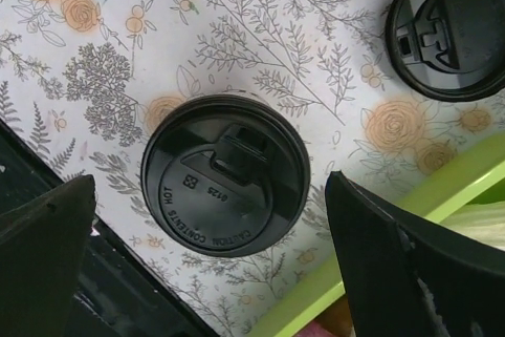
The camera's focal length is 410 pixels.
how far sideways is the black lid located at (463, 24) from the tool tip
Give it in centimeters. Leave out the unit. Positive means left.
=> -16.4
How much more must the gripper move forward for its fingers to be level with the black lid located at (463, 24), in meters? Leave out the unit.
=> 0.145
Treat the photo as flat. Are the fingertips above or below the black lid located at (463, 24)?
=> below
